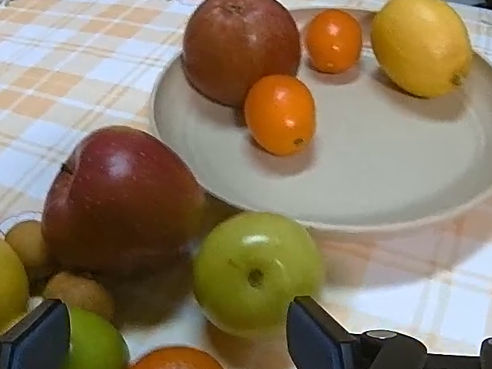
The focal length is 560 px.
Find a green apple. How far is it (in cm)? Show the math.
Location: (259, 260)
Edges: (206, 315), (303, 226)
Span in pixels = √((303 - 206)² + (315 - 226)²) = 132 px
True span ≈ 4.6 cm
Depth = focal length × true span / span in pixels = 560 × 4.6 / 132 = 19.5 cm
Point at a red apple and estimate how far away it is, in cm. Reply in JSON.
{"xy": [126, 203], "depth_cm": 19.6}
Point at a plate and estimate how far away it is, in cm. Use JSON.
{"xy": [390, 159], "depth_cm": 26.8}
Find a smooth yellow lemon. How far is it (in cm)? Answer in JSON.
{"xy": [420, 38], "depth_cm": 27.3}
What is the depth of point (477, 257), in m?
0.219
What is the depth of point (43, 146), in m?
0.316
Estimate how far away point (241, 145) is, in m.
0.288
